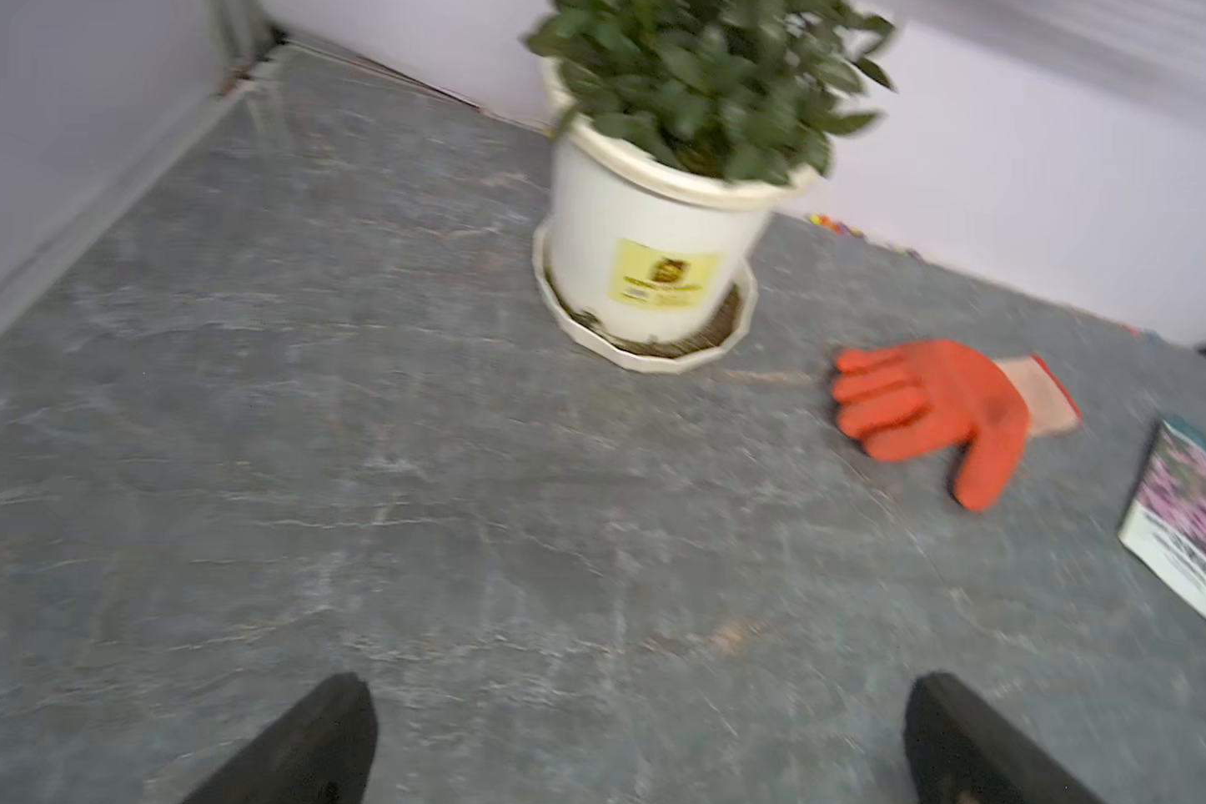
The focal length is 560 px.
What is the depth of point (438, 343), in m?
0.363
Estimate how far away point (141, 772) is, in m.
0.224
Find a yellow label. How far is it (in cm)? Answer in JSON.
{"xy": [659, 278], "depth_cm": 34.2}
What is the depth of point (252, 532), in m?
0.279
